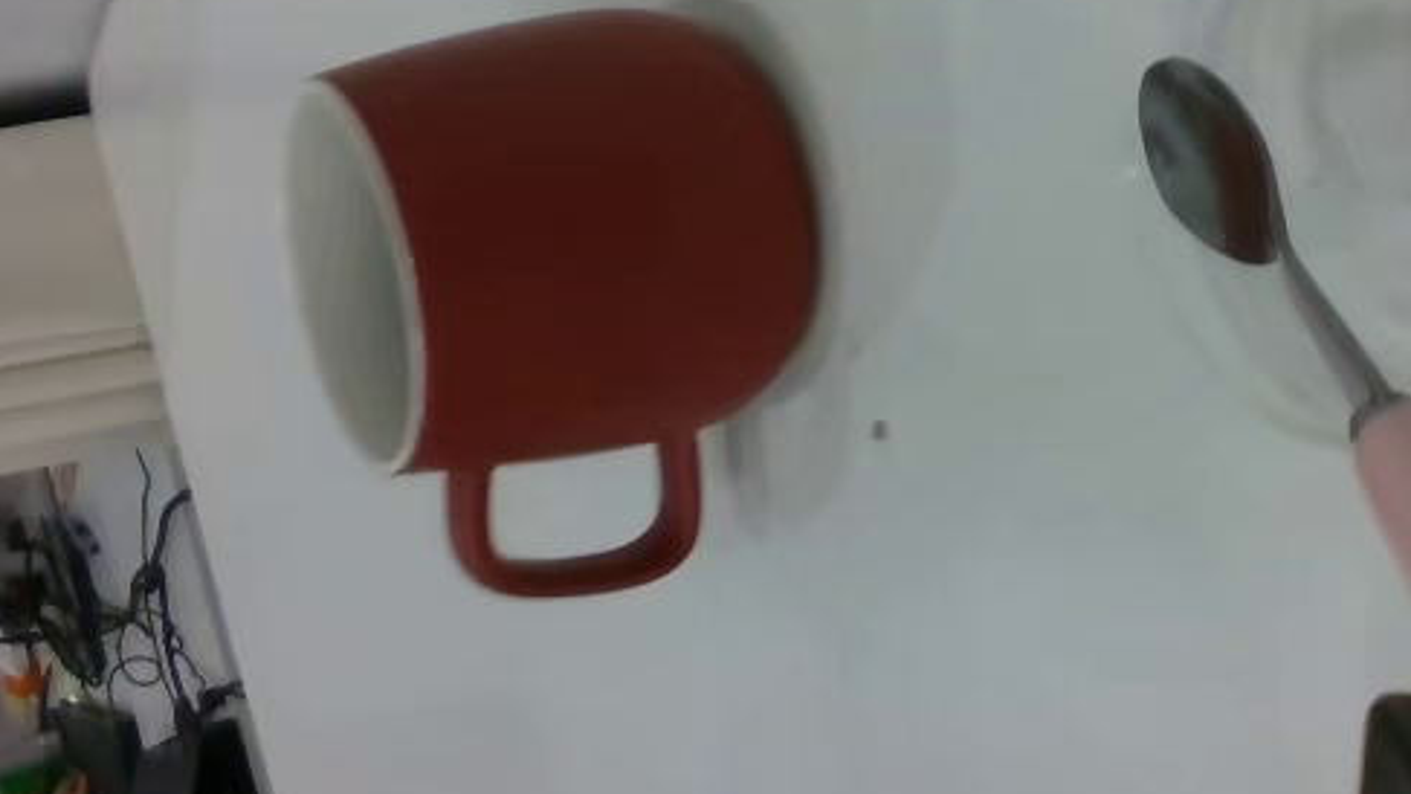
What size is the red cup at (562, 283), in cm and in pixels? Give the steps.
Real size ≈ 12.4 cm
Endpoints: (512, 28), (623, 587)
Apparent size = √((623 - 512)² + (587 - 28)²) = 570 px
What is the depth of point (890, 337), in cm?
34.7
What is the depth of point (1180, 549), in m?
0.289
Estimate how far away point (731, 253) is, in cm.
34.3
